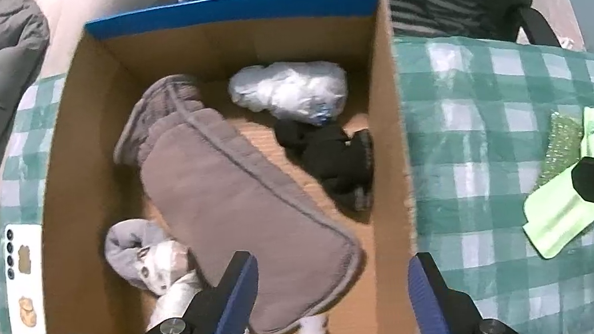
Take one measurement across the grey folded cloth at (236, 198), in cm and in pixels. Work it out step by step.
True size ≈ 8.7 cm
Opposite edges: (189, 248), (272, 163)
Apparent size = √((272 - 189)² + (248 - 163)²) = 119 px
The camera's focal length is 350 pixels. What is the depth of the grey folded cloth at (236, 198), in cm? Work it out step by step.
Distance from the camera = focal length × true size / apparent size = 350 × 8.7 / 119 = 25.6 cm
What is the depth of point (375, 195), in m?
0.260
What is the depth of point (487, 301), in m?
0.262
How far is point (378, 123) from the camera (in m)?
0.244
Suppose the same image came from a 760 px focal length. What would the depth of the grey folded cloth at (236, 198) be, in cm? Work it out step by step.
Distance from the camera = focal length × true size / apparent size = 760 × 8.7 / 119 = 55.6 cm
